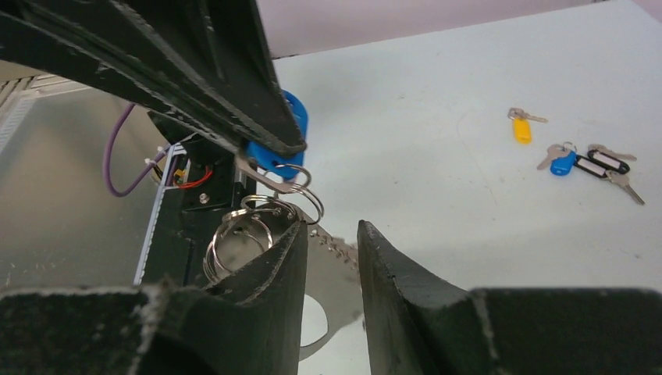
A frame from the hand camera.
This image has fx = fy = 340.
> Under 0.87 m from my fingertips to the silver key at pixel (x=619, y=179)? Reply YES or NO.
YES
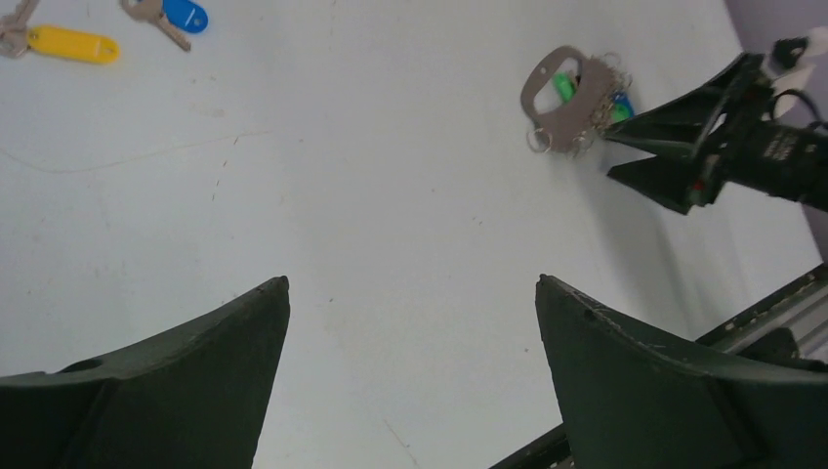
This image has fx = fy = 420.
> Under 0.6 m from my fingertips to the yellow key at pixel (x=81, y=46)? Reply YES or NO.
YES
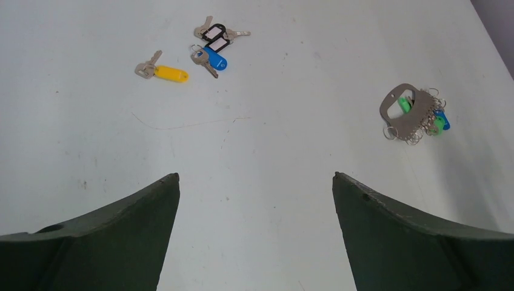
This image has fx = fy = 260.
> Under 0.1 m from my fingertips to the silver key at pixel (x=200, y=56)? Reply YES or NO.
NO
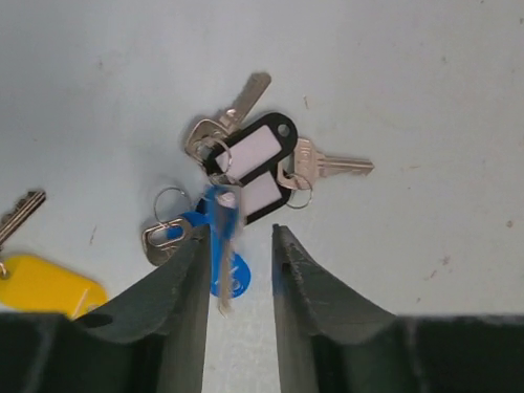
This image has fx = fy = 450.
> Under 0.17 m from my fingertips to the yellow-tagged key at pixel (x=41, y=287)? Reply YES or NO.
YES
